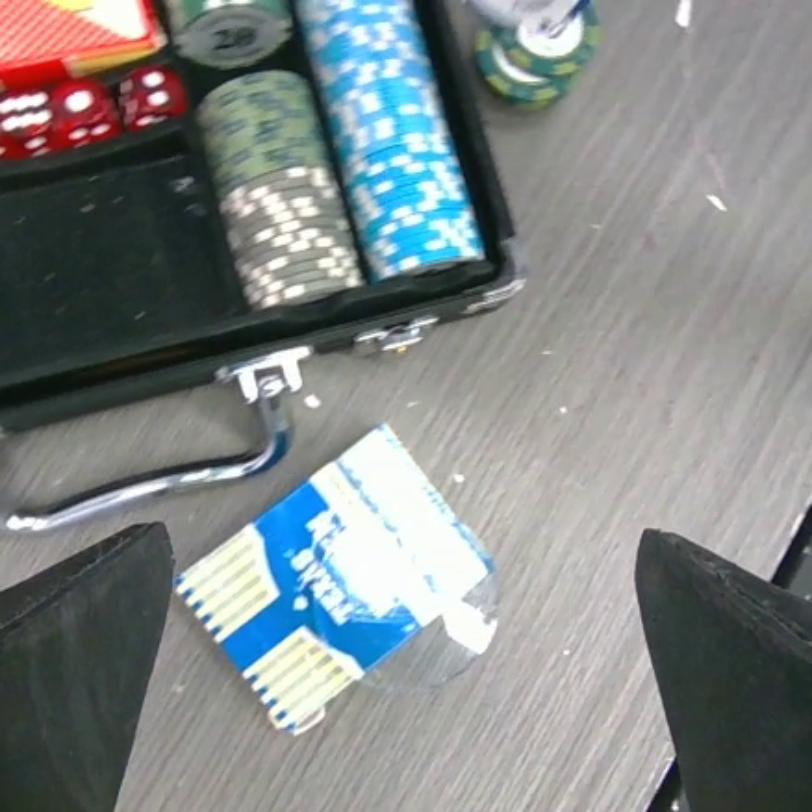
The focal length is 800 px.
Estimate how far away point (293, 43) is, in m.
0.29
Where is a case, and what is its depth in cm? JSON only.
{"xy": [73, 314], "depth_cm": 28.7}
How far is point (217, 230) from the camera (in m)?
0.28
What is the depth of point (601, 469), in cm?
31.4
